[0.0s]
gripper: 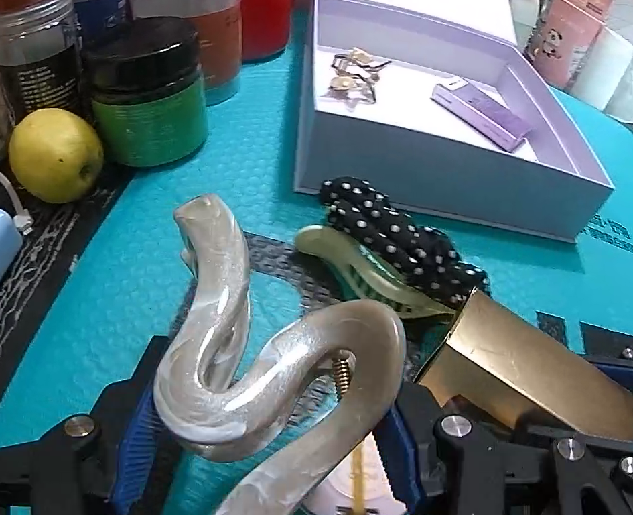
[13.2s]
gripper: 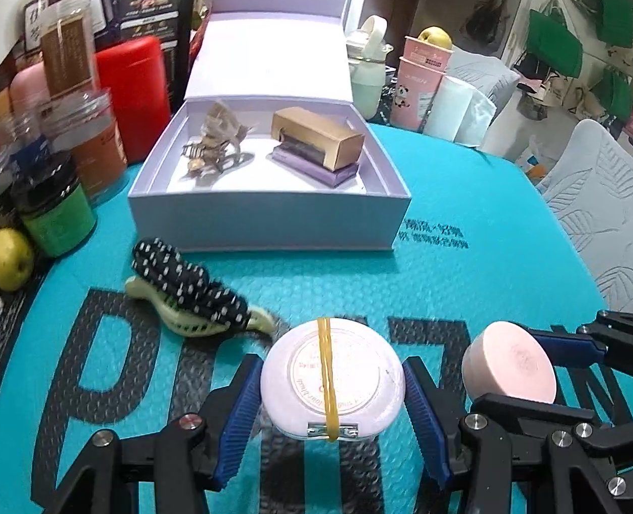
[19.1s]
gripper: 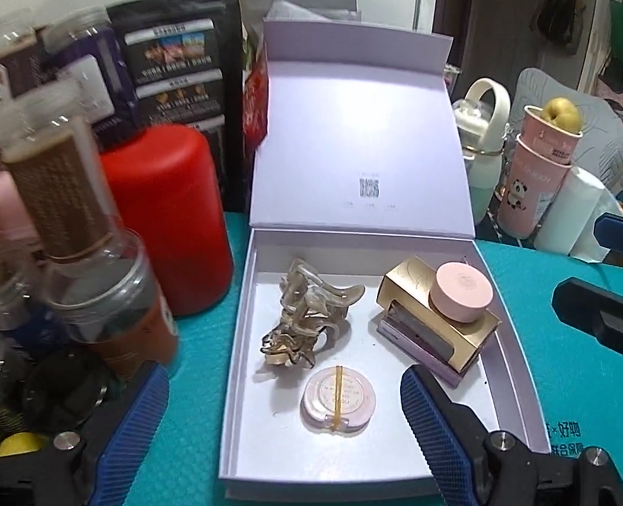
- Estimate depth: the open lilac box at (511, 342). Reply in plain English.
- The camera depth at the open lilac box at (511, 342) is 262mm.
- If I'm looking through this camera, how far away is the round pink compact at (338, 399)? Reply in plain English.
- From the viewpoint of this photo, the round pink compact at (338, 399) is 254mm away.
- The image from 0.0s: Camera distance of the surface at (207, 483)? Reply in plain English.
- In camera coordinates, the surface at (207, 483) has a depth of 139mm.
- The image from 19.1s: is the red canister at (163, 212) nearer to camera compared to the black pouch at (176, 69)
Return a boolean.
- True
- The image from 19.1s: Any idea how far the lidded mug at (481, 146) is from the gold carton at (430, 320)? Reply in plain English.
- The estimated distance from the gold carton at (430, 320) to the lidded mug at (481, 146) is 226mm.
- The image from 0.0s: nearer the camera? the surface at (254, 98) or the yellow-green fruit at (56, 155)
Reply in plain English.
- Between the yellow-green fruit at (56, 155) and the surface at (254, 98), the nearer to the camera turns out to be the yellow-green fruit at (56, 155).
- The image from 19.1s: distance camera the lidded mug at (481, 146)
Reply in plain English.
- The distance between the camera and the lidded mug at (481, 146) comes out to 375mm.
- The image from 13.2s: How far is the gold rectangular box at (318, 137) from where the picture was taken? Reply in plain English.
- The gold rectangular box at (318, 137) sits 304mm from the camera.
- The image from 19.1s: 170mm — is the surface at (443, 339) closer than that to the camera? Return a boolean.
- False
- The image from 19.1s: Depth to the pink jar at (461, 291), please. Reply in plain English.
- The pink jar at (461, 291) appears at a camera distance of 259mm.
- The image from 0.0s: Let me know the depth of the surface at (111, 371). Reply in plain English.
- The depth of the surface at (111, 371) is 159mm.
